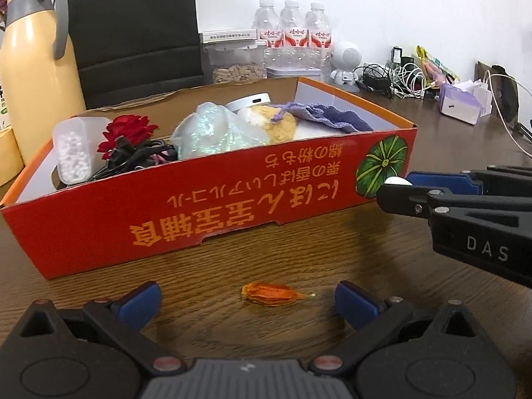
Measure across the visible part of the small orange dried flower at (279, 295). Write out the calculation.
True size ≈ 3.5 cm
Opposite edges: (241, 290), (301, 299)
Apparent size = sqrt((301 - 241)^2 + (299 - 290)^2) = 61 px
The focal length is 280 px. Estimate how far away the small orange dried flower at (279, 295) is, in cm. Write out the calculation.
Distance = focal length * true size / apparent size = 280 * 3.5 / 61 = 16.1 cm
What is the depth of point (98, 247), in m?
0.168
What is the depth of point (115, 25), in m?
0.379
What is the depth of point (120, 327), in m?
0.074
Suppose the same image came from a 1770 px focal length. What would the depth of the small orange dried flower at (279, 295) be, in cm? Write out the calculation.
Distance = focal length * true size / apparent size = 1770 * 3.5 / 61 = 101.6 cm
